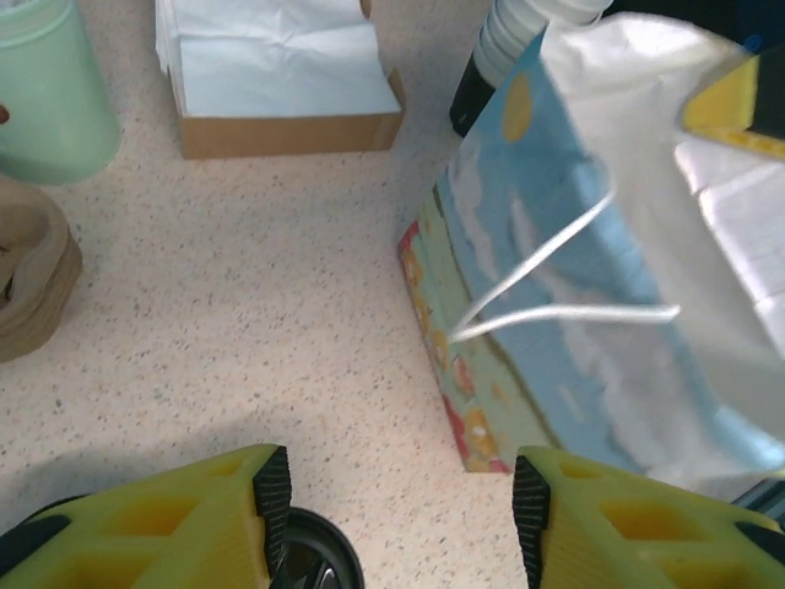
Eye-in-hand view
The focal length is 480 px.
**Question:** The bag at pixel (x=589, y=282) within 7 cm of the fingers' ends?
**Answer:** no

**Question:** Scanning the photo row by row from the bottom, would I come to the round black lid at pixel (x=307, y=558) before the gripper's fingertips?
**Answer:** yes

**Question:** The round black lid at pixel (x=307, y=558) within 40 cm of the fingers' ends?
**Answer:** yes

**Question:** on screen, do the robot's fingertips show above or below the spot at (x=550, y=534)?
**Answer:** above

